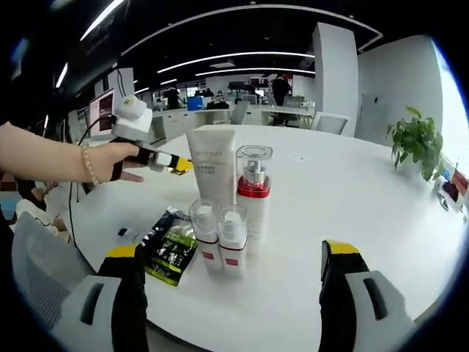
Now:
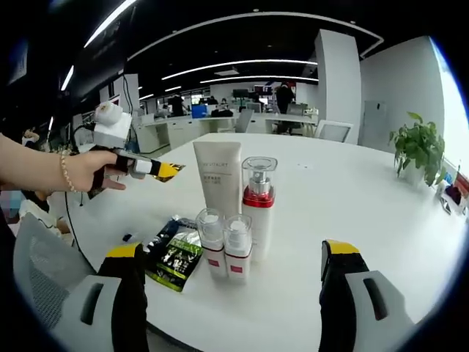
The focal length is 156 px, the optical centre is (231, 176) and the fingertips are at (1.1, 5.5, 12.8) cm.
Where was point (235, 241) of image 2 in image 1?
[230, 233]
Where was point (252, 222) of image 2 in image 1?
[247, 213]
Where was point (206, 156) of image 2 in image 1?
[199, 145]
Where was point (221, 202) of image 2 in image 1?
[215, 193]
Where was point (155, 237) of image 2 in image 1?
[150, 231]
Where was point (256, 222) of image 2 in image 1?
[251, 213]
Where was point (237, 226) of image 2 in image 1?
[231, 217]
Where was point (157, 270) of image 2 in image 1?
[152, 265]
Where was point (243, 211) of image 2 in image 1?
[238, 201]
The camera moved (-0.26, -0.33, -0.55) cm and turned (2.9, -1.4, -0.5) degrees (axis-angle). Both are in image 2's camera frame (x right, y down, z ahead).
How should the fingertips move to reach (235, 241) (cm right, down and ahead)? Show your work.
In image 1: (230, 233)
Lens distortion: small
With the camera's turn undone = (230, 233) rotated by (-2.9, 1.4, 0.5) degrees = (233, 242)
Shift in x = 233 − 235 = -2 px, too small to triangulate
Depth ≈ 14.8 cm
Right of the camera ≈ 0.4 cm
Down from the camera ≈ 6.6 cm
From the fingertips = (right, down, depth) − fingertips = (0.4, 6.6, 14.8) − (1.1, 5.5, 12.8) = (-0.7, 1.1, 2.0) cm
Between the fingers? no
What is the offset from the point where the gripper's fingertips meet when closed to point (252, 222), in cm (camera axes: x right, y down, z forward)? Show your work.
In image 1: (247, 213)
Lens distortion: small
With the camera's turn undone = (247, 213) rotated by (-2.9, 1.4, 0.5) degrees = (251, 222)
Shift in x = 251 − 252 = -1 px, too small to triangulate
Depth ≈ 18.6 cm
Right of the camera ≈ 2.5 cm
Down from the camera ≈ 5.7 cm
From the fingertips = (right, down, depth) − fingertips = (2.5, 5.7, 18.6) − (1.1, 5.5, 12.8) = (1.4, 0.2, 5.8) cm
Between the fingers? no
